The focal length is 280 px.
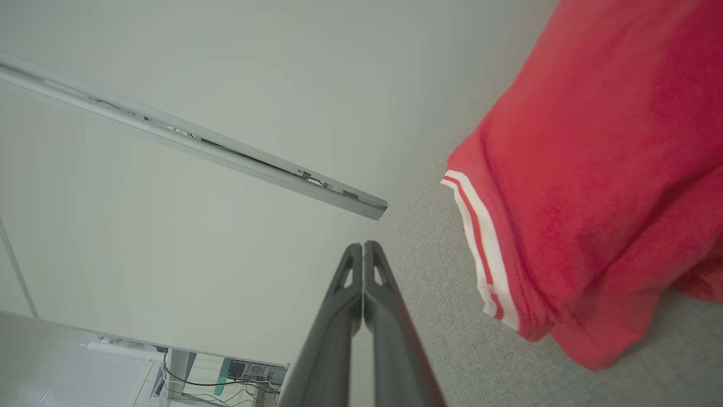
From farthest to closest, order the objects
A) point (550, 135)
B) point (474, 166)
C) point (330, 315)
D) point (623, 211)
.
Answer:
point (474, 166)
point (550, 135)
point (623, 211)
point (330, 315)

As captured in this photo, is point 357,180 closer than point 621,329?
No

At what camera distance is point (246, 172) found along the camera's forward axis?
0.708m

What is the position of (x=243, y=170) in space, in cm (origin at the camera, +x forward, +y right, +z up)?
(70.6, -29.7, 13.8)

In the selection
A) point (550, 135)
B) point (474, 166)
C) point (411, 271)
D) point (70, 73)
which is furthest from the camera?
point (70, 73)

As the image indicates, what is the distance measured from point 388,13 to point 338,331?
24.49 inches

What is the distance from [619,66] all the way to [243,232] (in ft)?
2.771

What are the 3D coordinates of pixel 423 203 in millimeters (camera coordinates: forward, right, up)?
(350, 78, 27)

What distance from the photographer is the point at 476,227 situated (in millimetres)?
156

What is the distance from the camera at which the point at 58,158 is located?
1.967ft

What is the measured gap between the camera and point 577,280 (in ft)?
0.364

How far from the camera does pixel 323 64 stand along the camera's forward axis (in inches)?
22.43

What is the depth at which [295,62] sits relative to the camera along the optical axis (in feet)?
1.857

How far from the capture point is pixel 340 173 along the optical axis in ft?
2.383

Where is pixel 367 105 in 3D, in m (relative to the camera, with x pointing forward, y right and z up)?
(0.623, 0.014, 0.267)

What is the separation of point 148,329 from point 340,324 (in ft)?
4.508

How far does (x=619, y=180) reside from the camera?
0.328 feet

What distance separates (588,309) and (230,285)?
3.314 ft

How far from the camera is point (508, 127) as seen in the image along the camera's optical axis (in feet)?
0.563

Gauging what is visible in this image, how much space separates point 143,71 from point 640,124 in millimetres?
777

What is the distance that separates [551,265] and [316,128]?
615 mm

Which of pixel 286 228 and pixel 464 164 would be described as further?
pixel 286 228

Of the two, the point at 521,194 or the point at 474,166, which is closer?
the point at 521,194
